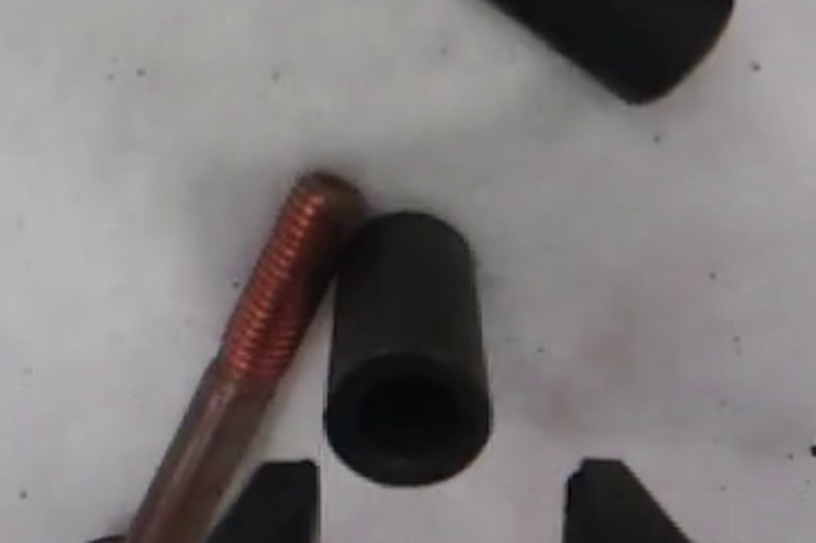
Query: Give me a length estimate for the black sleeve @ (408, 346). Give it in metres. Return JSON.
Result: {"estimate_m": 0.034}
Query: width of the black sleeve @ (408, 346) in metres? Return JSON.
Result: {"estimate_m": 0.017}
